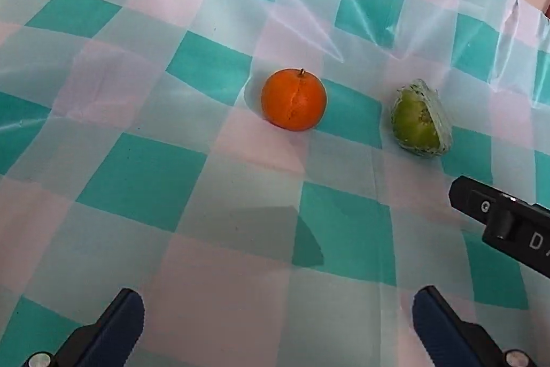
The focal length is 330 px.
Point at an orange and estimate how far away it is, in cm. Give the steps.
Pixel: (294, 99)
Endpoints: (261, 100), (326, 100)
Span in the image = 326 - 261 = 65 px
Physical span ≈ 4.3 cm
Distance = focal length × physical span / span in the image = 330 × 4.3 / 65 = 21.8 cm
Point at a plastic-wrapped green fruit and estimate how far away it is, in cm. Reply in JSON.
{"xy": [418, 116], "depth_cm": 21.7}
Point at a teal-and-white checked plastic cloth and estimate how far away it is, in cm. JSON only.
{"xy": [62, 138], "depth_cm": 16.8}
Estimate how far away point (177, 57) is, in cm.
20.6
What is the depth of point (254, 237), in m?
0.160
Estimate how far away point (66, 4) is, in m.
0.173
